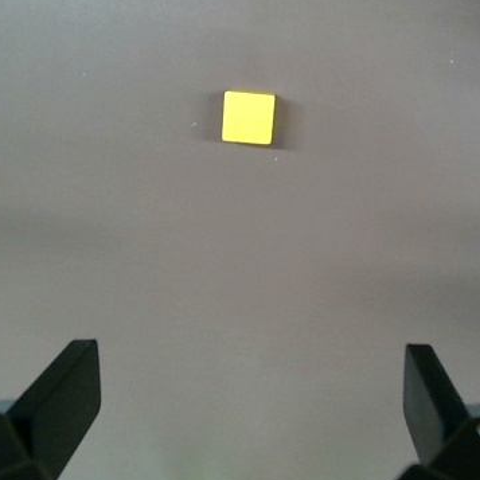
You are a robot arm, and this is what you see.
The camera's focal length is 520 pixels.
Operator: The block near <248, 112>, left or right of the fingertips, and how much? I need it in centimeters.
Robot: 2.9 centimeters left
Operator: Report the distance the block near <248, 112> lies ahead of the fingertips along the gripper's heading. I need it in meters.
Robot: roughly 0.366 meters
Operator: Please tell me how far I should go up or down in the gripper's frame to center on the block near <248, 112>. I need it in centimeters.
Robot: 7.3 centimeters up
